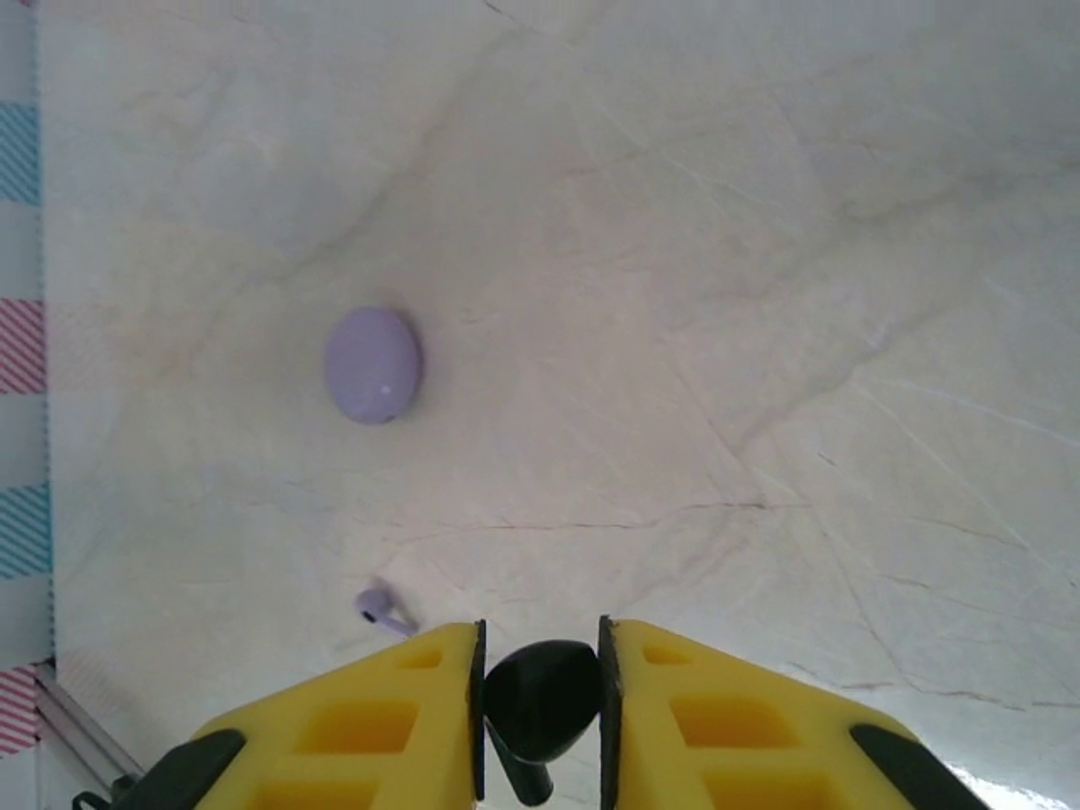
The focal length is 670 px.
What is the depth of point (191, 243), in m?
0.398
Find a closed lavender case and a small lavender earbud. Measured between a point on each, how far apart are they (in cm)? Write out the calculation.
Closed lavender case: pixel (373, 363), depth ~ 26.6 cm
Small lavender earbud: pixel (385, 608), depth ~ 29.3 cm
Offset across the image ~ 10.6 cm
Depth offset = 29.3 - 26.6 = 2.7 cm
Straight-line distance = sqrt(offset across the image**2 + depth offset**2) = sqrt(10.6**2 + 2.7**2) = 10.9 cm
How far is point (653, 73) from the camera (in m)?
0.205
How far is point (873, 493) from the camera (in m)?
0.173
